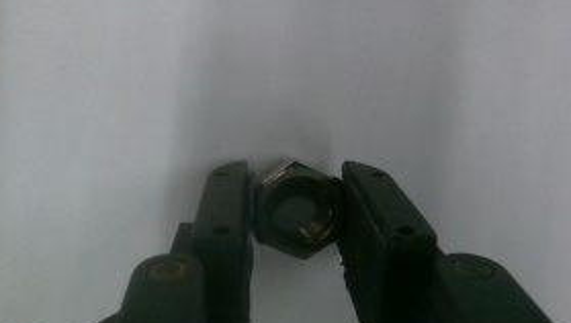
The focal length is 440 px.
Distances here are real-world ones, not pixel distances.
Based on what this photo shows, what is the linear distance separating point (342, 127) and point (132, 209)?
5.5 centimetres

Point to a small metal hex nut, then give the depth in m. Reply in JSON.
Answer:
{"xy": [291, 213], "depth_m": 0.090}

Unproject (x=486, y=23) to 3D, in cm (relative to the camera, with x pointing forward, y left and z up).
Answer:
(11.9, -5.2, 3.6)

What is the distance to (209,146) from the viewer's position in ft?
0.35

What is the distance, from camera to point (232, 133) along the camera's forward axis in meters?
0.11

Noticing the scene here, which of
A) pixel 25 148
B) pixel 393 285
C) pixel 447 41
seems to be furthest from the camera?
pixel 447 41

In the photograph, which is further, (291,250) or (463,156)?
(463,156)

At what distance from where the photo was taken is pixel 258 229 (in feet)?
0.29

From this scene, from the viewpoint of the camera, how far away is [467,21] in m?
0.12

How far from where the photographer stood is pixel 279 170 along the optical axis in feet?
0.33

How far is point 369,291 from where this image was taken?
0.08 metres

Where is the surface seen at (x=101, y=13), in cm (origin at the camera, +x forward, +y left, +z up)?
(10.0, 4.2, 3.4)

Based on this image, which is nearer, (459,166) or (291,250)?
(291,250)

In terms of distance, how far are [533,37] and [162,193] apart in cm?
10.4

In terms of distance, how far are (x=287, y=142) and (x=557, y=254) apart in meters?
0.08

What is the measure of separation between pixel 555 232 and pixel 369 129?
60 mm

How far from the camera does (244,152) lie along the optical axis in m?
0.11

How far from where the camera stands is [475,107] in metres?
0.12
